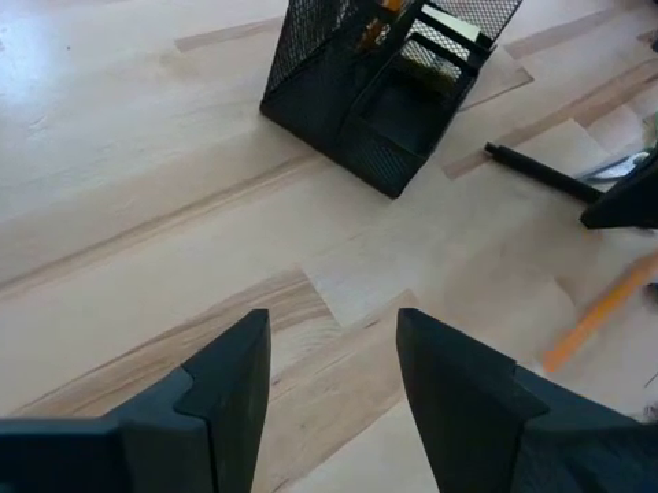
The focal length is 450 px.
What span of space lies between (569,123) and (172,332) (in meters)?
0.349

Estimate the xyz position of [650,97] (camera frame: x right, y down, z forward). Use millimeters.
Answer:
(297, -138, 433)

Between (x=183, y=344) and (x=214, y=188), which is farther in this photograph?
(x=214, y=188)

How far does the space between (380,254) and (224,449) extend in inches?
7.96

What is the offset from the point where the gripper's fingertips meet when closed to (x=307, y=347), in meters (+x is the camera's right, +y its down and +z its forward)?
(-0.012, 0.030, 0.110)

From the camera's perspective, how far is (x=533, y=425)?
0.058 meters

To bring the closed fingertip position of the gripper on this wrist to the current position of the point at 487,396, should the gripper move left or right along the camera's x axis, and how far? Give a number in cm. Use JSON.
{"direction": "right", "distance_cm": 2.2}

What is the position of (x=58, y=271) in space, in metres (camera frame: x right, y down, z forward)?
(-0.128, 0.012, 0.199)

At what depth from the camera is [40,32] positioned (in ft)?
0.849

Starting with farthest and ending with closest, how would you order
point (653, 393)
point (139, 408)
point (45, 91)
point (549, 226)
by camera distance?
1. point (549, 226)
2. point (653, 393)
3. point (45, 91)
4. point (139, 408)

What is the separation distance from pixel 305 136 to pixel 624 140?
0.931 feet

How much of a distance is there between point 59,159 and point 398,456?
8.97 inches

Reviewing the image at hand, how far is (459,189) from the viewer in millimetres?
302

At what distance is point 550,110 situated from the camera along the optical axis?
0.377 m

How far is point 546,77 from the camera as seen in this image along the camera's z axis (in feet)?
1.305

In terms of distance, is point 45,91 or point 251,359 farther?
point 45,91

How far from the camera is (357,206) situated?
0.885 ft

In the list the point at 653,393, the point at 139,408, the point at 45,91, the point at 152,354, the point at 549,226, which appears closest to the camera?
the point at 139,408

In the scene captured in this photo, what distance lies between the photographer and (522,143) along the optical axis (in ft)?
1.136

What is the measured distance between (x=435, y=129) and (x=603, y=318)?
161mm

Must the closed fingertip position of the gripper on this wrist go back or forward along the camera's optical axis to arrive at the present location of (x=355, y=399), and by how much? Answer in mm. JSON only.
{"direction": "forward", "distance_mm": 105}

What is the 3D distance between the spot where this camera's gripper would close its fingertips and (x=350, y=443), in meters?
0.119

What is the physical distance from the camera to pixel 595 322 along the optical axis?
0.283 meters

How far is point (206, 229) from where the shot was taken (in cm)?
23.2

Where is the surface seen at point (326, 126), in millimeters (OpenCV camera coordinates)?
(-2, -73, 271)

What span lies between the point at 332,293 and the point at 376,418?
0.065 metres
